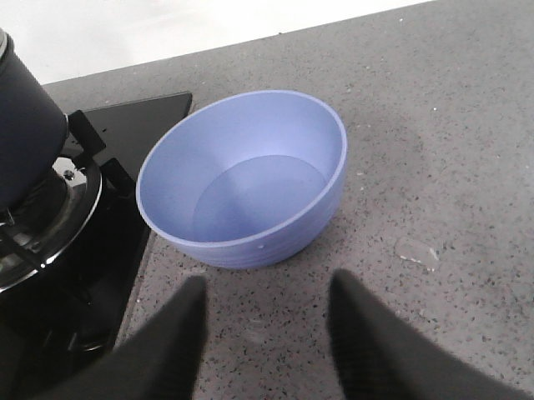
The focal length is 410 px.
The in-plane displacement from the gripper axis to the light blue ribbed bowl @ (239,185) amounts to 2.3cm to the left and 4.6cm down.
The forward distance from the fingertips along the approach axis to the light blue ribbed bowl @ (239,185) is 22.7cm.
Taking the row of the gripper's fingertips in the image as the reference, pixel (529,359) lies below it.
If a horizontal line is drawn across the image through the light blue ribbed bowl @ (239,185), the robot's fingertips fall below it.
